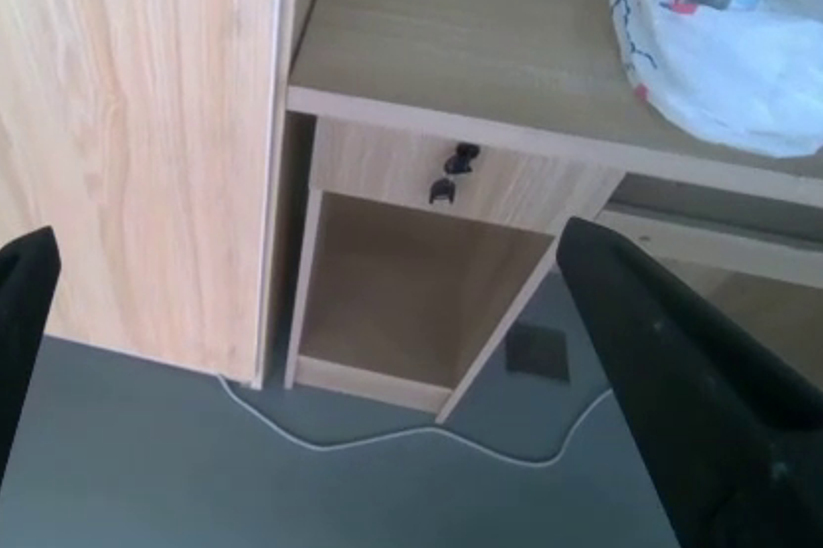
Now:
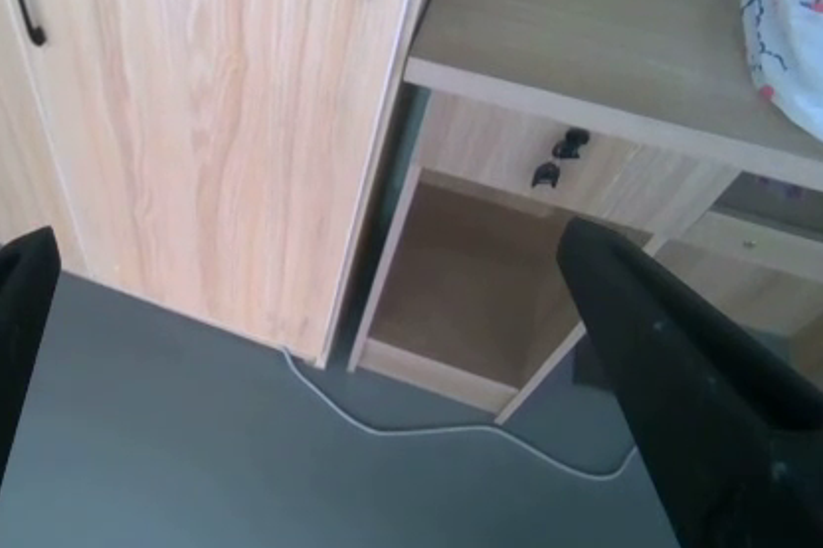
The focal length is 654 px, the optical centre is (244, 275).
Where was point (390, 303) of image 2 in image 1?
[316, 321]
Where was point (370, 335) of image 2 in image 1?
[301, 352]
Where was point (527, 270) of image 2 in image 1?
[450, 266]
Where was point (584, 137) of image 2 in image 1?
[474, 151]
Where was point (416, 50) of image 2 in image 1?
[295, 78]
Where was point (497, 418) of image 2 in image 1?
[437, 418]
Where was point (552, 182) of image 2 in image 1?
[450, 197]
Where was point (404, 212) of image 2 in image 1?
[313, 235]
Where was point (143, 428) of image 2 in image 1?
[81, 474]
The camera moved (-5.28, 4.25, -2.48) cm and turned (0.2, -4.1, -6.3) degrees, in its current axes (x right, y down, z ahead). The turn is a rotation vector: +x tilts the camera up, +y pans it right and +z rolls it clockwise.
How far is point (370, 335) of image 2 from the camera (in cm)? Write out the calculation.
Same point in image 1: (301, 352)
Lens distortion: small
Without the rotation = (301, 352) rotated by (-0.2, 4.1, 6.3) degrees = (339, 363)
Shift in x = 339 - 370 = -31 px
Pixels from centre = 339 - 244 = 95 px
Depth = (focal length * move right - pixels from centre * move ahead) / shift = (654 * (-5.28) - 95 * (-2.48)) / (-31) = (-3453.12 - (-235.6)) / (-31) = -3217.52 / (-31) = 103.8 cm
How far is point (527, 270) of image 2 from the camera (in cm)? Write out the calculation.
Same point in image 1: (450, 266)
Lens distortion: small
Without the rotation = (450, 266) rotated by (-0.2, 4.1, 6.3) degrees = (502, 294)
Shift in x = 502 - 527 = -25 px
Pixels from centre = 502 - 244 = 258 px
Depth = (focal length * move right - pixels from centre * move ahead) / shift = (654 * (-5.28) - 258 * (-2.48)) / (-25) = (-3453.12 - (-639.84)) / (-25) = -2813.28 / (-25) = 112.5 cm
